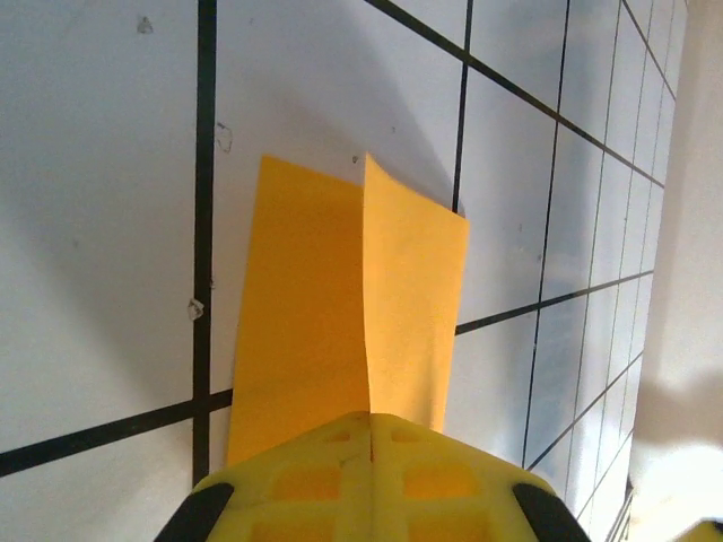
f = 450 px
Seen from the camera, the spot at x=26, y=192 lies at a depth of 67mm.
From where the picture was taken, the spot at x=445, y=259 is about 162mm away.
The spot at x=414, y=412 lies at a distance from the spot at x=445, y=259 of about 56mm.
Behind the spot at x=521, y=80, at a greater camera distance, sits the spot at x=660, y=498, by 409mm.
